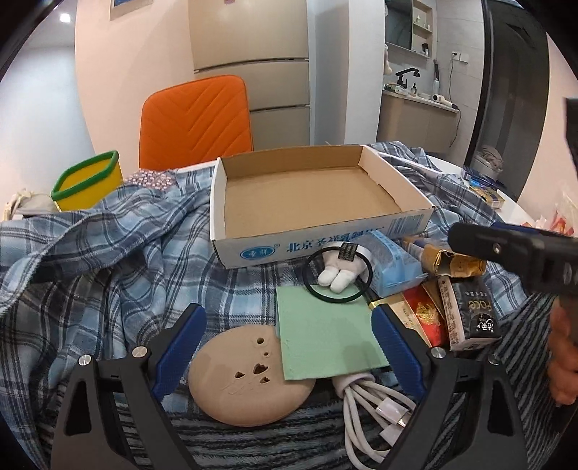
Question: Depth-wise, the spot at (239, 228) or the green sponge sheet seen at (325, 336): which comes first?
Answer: the green sponge sheet seen at (325, 336)

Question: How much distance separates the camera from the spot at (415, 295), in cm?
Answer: 15.6 cm

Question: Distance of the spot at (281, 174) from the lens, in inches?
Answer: 13.2 in

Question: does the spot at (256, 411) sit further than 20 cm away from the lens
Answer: no

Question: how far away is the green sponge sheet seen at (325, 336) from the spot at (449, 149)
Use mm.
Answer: 2142 mm

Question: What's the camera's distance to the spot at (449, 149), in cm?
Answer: 146.4 cm

